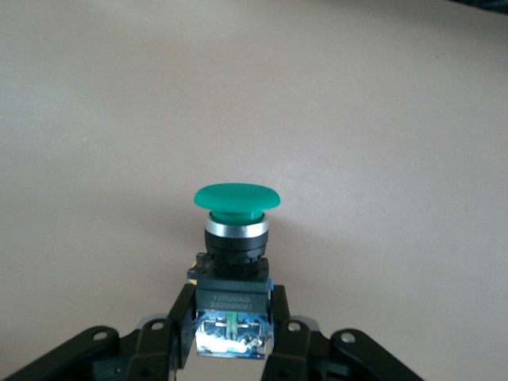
Q1. Before I go further, how long is the green-capped dark-bodied button in centimeters?
A1. I'd put the green-capped dark-bodied button at 3.9 cm.

Q2. Between the silver bolt at (348, 337) and the green-capped dark-bodied button, which is further from where the shot was taken?
A2. The green-capped dark-bodied button is further away.

